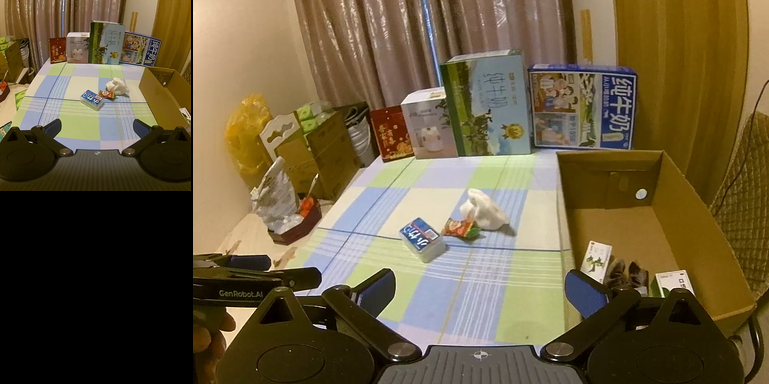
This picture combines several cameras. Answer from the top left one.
From the camera's viewpoint, the farther of the blue milk carton at (141, 50) and the crumpled white cloth at (118, 86) is the blue milk carton.
From the camera's viewpoint, the farther of the red snack packet at (106, 94) and pixel (83, 136) is the red snack packet at (106, 94).
From the camera's viewpoint, the farther of the blue label at (91, 100) and the tall green milk carton at (107, 43) is the tall green milk carton.
From the camera's viewpoint, the farther of the brown cardboard box at (169, 89) and pixel (45, 41) is pixel (45, 41).
